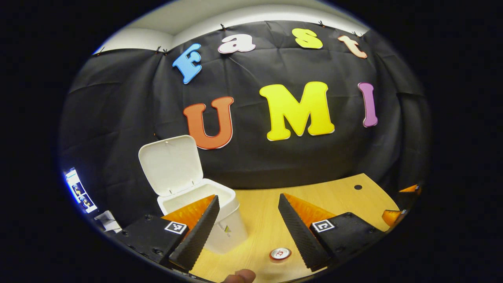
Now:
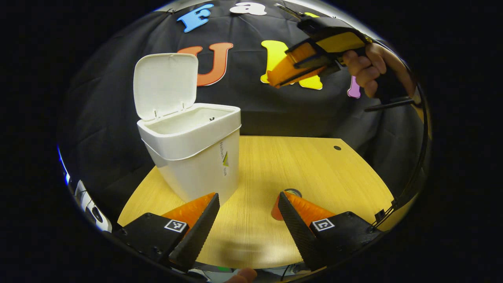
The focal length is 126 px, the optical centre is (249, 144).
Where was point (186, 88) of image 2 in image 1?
[191, 167]
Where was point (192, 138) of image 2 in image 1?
hidden
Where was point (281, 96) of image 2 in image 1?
[292, 148]
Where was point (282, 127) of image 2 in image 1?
[299, 178]
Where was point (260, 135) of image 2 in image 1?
[278, 188]
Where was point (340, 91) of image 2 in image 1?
[356, 125]
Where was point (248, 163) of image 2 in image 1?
[263, 221]
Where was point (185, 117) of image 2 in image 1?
[197, 192]
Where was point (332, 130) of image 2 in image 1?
[353, 166]
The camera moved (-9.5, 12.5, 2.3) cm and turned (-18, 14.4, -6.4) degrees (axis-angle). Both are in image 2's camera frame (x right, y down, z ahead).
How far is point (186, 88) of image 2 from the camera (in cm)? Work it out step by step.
Match in image 1: (191, 167)
Lens distortion: too large to triangulate
Depth ≈ 28.6 cm
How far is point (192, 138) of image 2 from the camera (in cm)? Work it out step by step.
Match in image 1: hidden, so can't triangulate
Depth ≈ 16.6 cm
